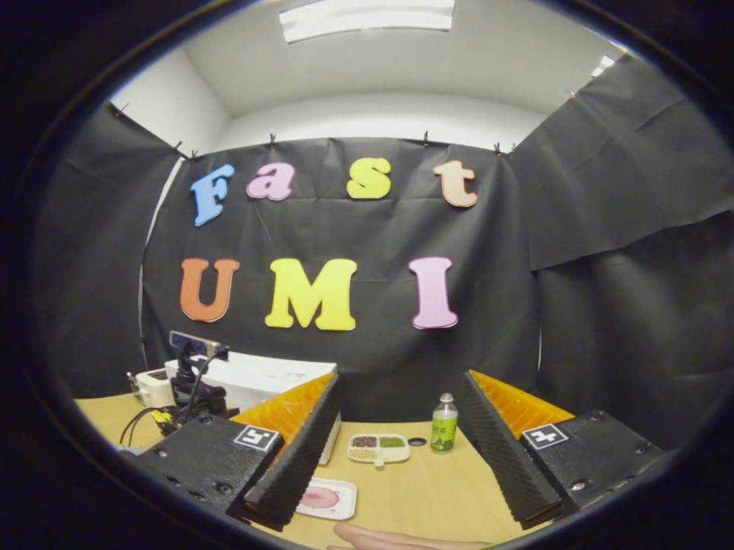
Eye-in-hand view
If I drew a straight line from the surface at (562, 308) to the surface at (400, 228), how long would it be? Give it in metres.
0.727 metres
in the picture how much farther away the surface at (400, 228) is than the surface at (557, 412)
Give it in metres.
0.889 metres
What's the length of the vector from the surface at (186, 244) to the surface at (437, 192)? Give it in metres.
1.185 metres
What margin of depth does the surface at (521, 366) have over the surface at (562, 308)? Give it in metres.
0.122 metres
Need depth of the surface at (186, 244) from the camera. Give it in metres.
0.912 metres
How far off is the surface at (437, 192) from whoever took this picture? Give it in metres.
0.980 metres
